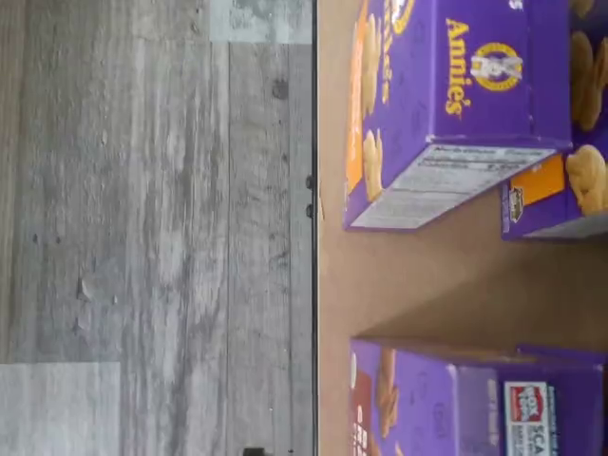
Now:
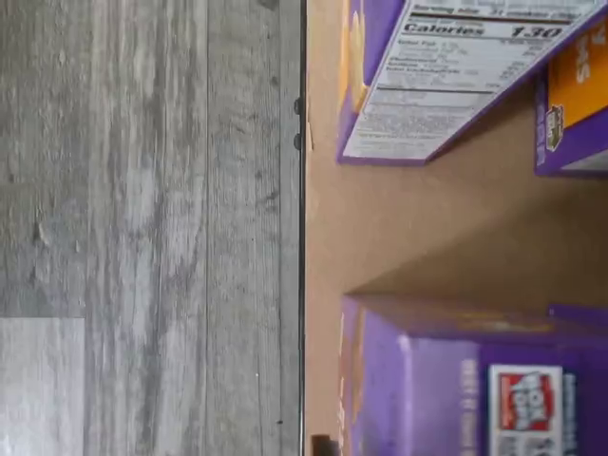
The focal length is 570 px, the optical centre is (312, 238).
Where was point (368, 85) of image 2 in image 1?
[385, 188]
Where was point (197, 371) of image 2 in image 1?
[218, 407]
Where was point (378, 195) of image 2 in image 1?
[377, 256]
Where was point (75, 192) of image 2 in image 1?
[114, 252]
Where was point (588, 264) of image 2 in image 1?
[546, 312]
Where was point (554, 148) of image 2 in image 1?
[516, 220]
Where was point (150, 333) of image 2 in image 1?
[178, 374]
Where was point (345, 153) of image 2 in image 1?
[353, 224]
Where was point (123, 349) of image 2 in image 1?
[155, 388]
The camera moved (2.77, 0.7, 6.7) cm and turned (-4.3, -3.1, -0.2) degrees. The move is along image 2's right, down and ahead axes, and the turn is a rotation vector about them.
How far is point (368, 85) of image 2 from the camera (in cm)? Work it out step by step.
Same point in image 1: (385, 188)
Lens distortion: small
With the camera's turn undone = (385, 188) rotated by (4.3, 3.1, 0.2) degrees = (418, 144)
Parallax in y = 144 − 85 = 59 px
Pixels from centre = 144 − 238 = -94 px
Depth = (focal length × move down − pixels from centre × move ahead) / parallax = (570 × 0.7 − (-94) × 6.7) / 59 = (399 − (-629.8)) / 59 = 1028.8 / 59 = 17.4 cm
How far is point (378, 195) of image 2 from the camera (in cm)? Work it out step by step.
Same point in image 1: (377, 256)
Lens distortion: small
With the camera's turn undone = (377, 256) rotated by (4.3, 3.1, 0.2) degrees = (409, 213)
Parallax in x = 409 − 378 = 31 px
Pixels from centre = 409 − 312 = 97 px
Depth = (focal length × move right − pixels from centre × move ahead) / parallax = (570 × 2.77 − 97 × 6.7) / 31 = (1578.9 − 649.9) / 31 = 929 / 31 = 30.0 cm
